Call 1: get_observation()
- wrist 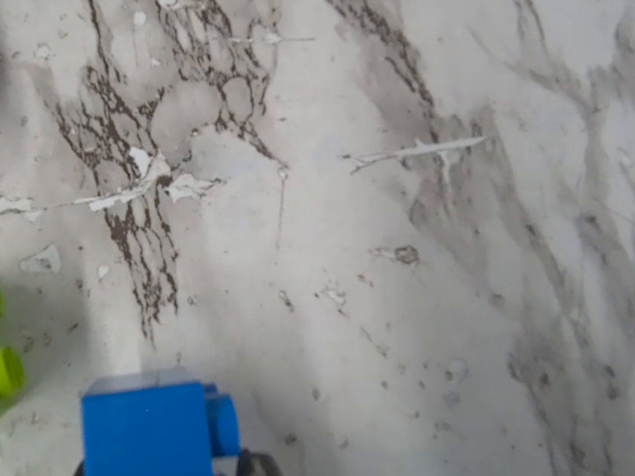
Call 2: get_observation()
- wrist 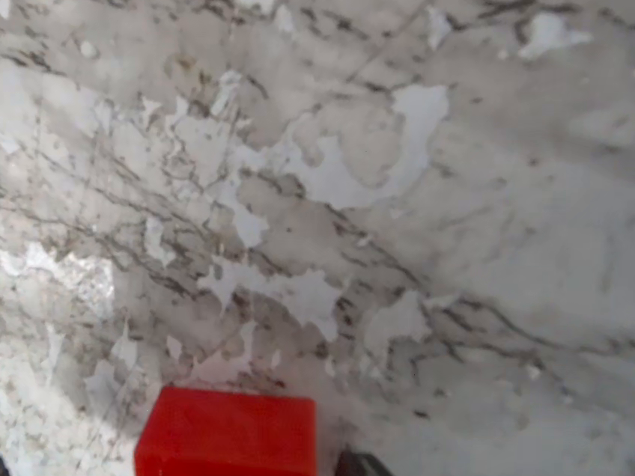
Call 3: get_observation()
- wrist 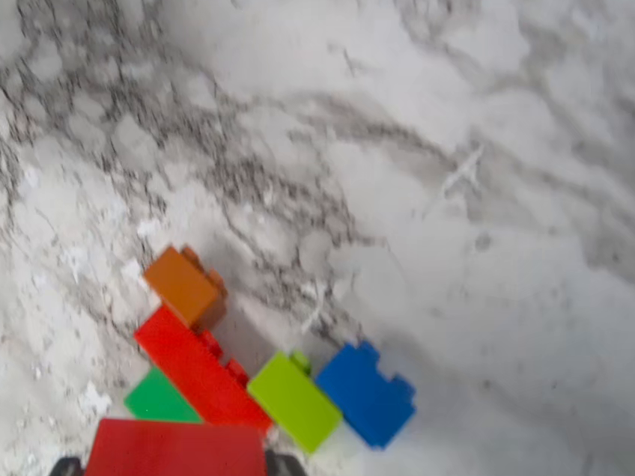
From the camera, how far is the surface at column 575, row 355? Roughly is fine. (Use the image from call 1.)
I'd estimate 17 centimeters.
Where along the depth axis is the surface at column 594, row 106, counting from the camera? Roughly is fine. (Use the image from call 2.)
Close to 9 centimeters.
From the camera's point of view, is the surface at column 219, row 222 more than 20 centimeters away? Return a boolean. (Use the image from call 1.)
false
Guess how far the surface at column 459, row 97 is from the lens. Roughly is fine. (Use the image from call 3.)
I'd say 28 centimeters.
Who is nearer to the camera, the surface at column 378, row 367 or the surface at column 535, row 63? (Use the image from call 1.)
The surface at column 378, row 367 is closest.
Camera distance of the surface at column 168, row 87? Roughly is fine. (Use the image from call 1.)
Maybe 13 centimeters.
